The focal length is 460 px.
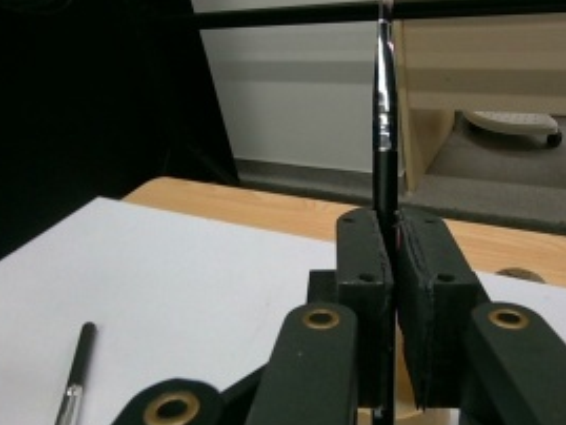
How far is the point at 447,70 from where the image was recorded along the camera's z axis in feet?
4.390

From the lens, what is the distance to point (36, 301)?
49.5 cm

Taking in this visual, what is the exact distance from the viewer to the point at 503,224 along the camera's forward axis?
137.1cm

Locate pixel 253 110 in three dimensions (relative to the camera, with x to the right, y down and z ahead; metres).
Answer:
(-0.104, -0.388, 1.779)

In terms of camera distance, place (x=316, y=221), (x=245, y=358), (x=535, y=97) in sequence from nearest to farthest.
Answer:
(x=245, y=358), (x=316, y=221), (x=535, y=97)

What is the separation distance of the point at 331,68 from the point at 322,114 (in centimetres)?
17.4

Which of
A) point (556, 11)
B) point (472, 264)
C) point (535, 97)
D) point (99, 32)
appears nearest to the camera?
point (472, 264)

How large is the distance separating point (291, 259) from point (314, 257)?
0.024 m

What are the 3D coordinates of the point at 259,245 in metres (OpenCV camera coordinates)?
(-0.022, 0.035, 0.492)

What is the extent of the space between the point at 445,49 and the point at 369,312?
1.411 m

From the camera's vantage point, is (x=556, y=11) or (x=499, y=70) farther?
(x=499, y=70)

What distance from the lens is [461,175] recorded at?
165.1cm

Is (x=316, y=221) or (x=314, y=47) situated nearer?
(x=316, y=221)

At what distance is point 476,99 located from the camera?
4.392ft

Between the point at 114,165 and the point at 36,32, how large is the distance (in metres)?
0.414

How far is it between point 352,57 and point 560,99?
63.9 centimetres

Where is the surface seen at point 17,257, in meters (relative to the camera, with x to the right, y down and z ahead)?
(-0.305, 0.053, 0.577)

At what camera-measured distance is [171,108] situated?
157.5cm

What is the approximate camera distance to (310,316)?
72mm

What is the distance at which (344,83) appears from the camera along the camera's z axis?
59.66 inches

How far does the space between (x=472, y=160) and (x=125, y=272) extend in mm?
1551

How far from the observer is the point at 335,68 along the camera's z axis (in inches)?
59.19

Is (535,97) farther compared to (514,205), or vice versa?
(514,205)
